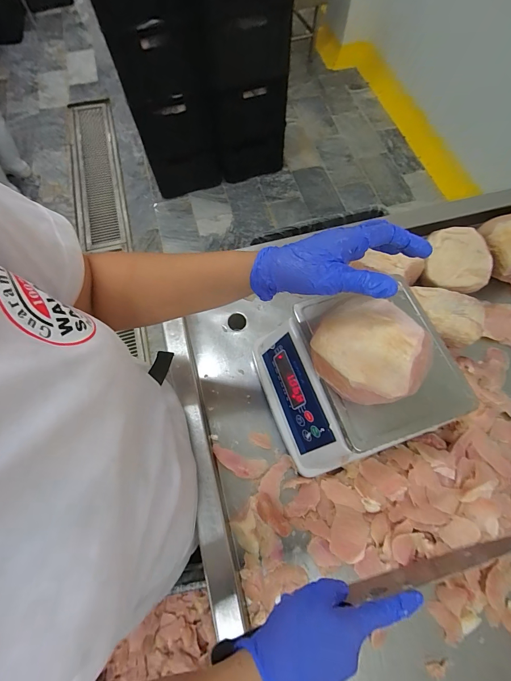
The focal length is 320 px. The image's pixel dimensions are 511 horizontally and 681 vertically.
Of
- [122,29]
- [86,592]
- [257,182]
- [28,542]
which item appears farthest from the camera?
[257,182]

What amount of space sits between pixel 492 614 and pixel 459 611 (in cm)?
4.8

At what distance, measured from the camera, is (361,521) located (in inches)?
17.92

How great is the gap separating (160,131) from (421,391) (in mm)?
1677

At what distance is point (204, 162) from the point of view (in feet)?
5.584

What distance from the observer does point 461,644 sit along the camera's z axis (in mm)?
427

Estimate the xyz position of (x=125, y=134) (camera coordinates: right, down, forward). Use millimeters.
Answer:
(-816, -1295, 2024)

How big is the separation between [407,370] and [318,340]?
9.3 centimetres

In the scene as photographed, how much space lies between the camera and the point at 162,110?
4.648 ft

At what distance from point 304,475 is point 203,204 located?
171.3 cm

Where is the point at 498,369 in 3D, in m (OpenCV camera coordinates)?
(0.419, 0.051, 0.555)

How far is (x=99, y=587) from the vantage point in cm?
19.3

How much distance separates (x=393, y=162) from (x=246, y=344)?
1.907 meters

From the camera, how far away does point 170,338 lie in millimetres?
540

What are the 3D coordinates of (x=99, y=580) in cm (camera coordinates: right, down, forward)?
(-9.4, 14.5, 19.4)

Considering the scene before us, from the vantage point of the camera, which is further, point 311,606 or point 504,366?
point 504,366

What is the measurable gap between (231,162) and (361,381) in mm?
1724

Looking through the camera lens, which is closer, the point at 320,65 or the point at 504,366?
the point at 504,366

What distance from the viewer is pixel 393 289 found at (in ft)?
0.965

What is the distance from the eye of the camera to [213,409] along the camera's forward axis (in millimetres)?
536

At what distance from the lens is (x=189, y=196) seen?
182.7 centimetres

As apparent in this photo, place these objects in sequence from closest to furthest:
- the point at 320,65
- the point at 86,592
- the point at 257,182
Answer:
the point at 86,592, the point at 257,182, the point at 320,65

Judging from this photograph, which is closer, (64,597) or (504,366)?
(64,597)
